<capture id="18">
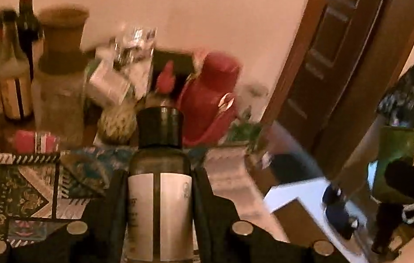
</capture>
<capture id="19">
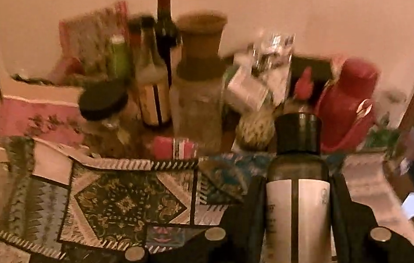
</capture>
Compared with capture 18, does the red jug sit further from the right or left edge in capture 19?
left

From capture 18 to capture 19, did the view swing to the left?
yes

